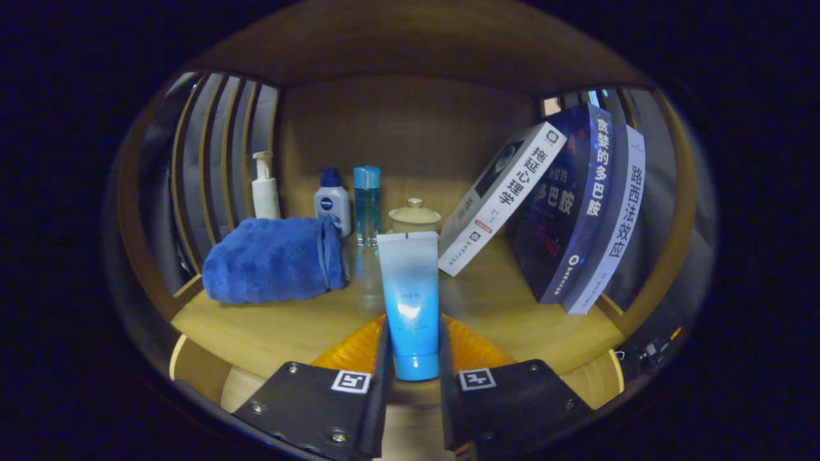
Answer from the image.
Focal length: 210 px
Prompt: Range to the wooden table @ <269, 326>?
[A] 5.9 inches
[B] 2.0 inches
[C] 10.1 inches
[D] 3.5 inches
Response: [A]

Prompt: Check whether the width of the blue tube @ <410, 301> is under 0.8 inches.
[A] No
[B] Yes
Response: [A]

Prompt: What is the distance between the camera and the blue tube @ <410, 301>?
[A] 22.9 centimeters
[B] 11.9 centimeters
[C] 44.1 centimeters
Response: [B]

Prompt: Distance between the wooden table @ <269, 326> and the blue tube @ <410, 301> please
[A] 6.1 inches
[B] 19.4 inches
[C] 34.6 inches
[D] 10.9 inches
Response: [A]

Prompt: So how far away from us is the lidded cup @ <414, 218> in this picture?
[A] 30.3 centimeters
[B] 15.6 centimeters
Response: [A]

